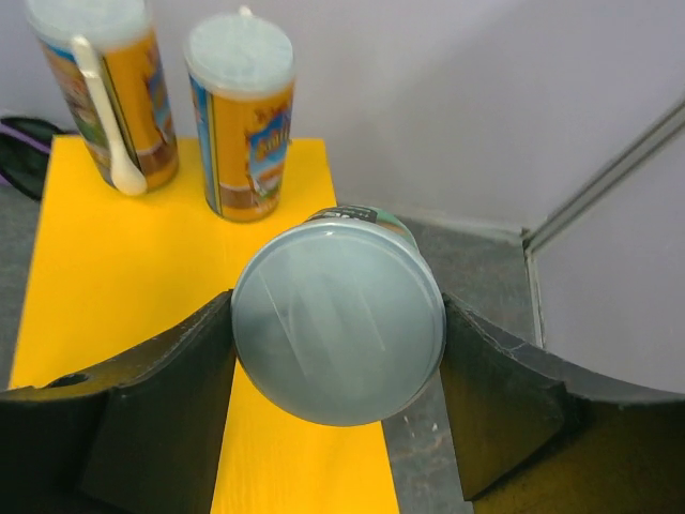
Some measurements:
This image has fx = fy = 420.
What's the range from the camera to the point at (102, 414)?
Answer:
It's about 6.1 cm away.
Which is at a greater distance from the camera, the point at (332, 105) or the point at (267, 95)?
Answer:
That would be the point at (332, 105).
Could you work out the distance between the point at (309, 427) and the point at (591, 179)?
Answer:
Straight line: 67.7 cm.
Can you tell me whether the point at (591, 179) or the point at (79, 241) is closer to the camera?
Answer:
The point at (79, 241), by the look of it.
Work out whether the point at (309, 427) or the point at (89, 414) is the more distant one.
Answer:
The farther one is the point at (309, 427).
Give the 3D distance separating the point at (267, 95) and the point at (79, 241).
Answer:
Approximately 19.1 cm.
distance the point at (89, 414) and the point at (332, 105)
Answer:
Around 62.9 cm.
